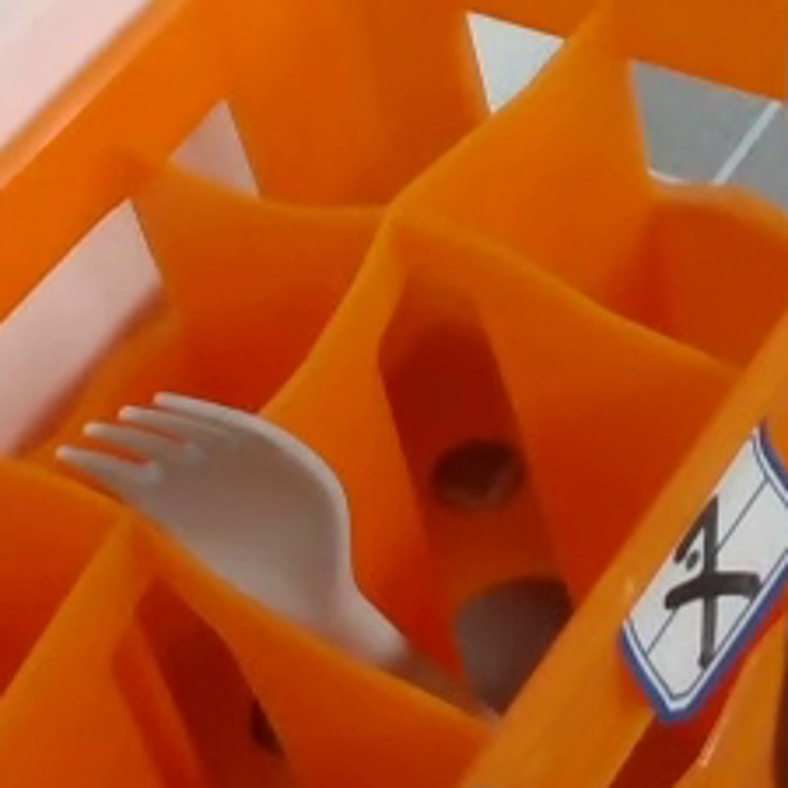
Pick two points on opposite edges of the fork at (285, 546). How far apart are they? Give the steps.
Physical span: about 2.1 cm
Edges: (250, 595), (337, 476)
Apparent span = sqrt((337 - 250)^2 + (595 - 476)^2) = 147 px
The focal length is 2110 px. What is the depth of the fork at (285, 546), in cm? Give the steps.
Depth = focal length * physical span / apparent span = 2110 * 2.1 / 147 = 30.1 cm
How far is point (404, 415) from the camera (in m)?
0.351
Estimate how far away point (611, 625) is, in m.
0.266
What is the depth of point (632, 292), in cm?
38.4
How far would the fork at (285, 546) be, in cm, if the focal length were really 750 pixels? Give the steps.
Depth = focal length * physical span / apparent span = 750 * 2.1 / 147 = 10.7 cm
